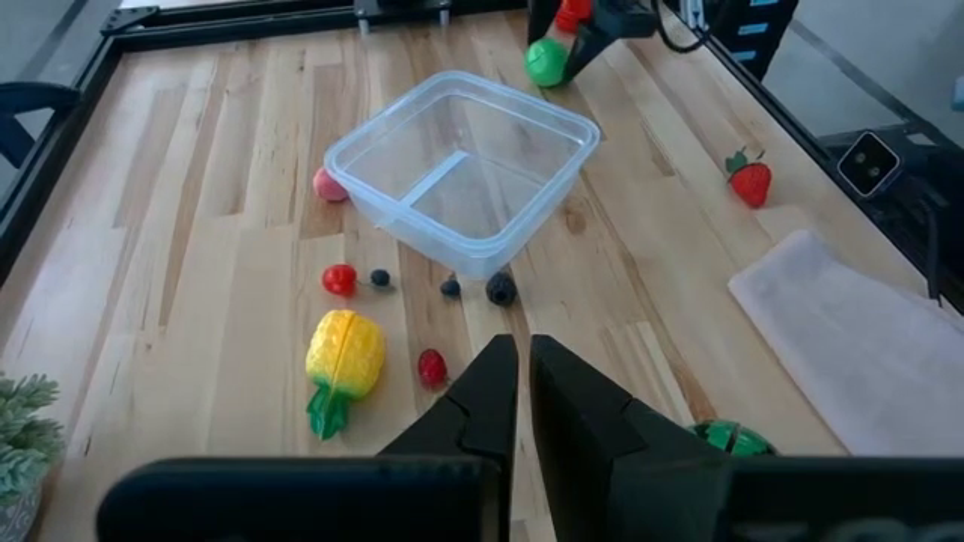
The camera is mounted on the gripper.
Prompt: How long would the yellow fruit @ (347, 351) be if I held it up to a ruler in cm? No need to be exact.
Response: Around 7 cm long.

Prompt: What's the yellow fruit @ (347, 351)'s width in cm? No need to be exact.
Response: Looks like 4 cm.

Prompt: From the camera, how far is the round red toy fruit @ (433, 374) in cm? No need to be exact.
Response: That's 33 cm.

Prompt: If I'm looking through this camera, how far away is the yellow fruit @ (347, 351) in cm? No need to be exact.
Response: Maybe 31 cm.

